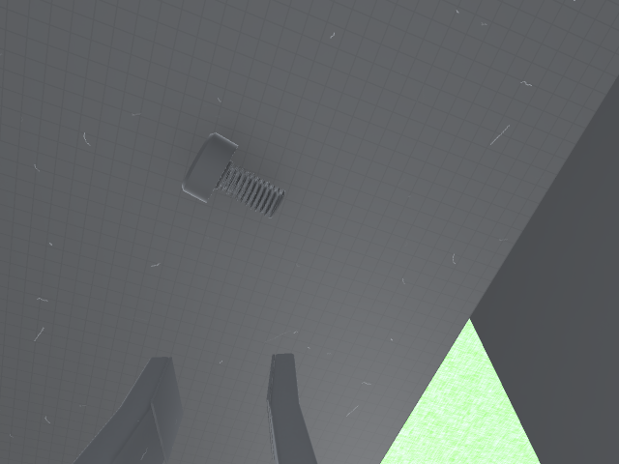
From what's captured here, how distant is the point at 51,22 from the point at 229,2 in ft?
0.25

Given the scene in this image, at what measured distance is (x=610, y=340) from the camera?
58.4 centimetres

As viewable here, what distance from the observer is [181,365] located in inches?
11.22

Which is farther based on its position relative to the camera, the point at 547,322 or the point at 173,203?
the point at 547,322

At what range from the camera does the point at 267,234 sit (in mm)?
244

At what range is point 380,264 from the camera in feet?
0.82

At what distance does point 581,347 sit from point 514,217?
51.2 centimetres

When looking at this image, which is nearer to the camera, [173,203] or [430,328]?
[173,203]

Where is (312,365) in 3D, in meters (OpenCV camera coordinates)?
(0.002, 0.084, 0.284)

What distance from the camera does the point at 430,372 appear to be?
28.6 cm

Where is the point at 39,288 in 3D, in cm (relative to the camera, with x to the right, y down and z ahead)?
(-14.9, 3.1, 26.1)

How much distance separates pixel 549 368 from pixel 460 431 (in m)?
0.61

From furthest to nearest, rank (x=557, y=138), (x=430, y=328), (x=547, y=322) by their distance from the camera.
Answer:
(x=547, y=322) → (x=430, y=328) → (x=557, y=138)

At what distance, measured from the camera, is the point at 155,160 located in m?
0.23

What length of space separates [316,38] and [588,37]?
12.2 cm

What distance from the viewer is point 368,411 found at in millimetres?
301

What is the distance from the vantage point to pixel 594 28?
195 millimetres

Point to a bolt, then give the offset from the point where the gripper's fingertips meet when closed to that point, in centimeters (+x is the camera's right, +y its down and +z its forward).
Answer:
[221, 174], offset (-1.3, -7.0, 6.3)
